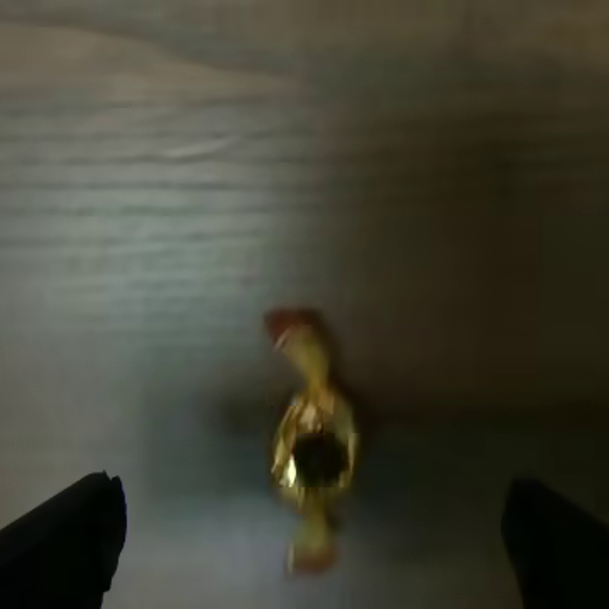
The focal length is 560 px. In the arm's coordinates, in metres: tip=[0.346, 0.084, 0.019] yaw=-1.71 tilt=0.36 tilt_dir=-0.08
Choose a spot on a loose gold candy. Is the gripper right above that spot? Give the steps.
Loose gold candy: at (315, 444)
Going straight down, the gripper lands at: (325, 435)
Error right in the image ≈ -0.003 m
Error up in the image ≈ -0.002 m
Image right, in the arm's axes = (cos(yaw), sin(yaw)) = (cos(-1.71), sin(-1.71)) = (-0.139, -0.990)
Image up, in the arm's axes = (-sin(yaw), cos(yaw)) = (0.990, -0.139)
Move = error right × image right + error up × image up = -0.003 × (-0.139, -0.990) + (-0.002) × (0.990, -0.139) = (-0.002, 0.003) m
Target = tip + move = (0.346, 0.084) + (-0.002, 0.003) = (0.344, 0.087) m
Length of the move = √((-0.002)² + 0.003²) = 0.004 m
Lined up (within 0.02 m)? 0.004 < 0.02, so yes
